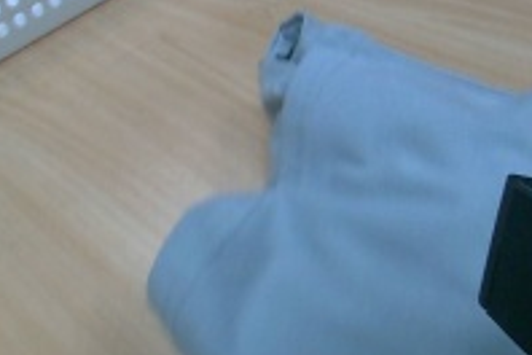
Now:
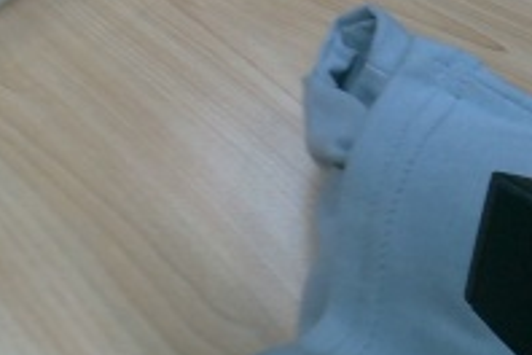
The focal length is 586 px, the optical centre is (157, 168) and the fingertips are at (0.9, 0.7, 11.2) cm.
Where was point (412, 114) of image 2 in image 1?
[323, 64]
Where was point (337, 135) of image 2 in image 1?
[278, 83]
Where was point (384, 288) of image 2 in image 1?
[311, 159]
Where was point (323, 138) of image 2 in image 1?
[270, 88]
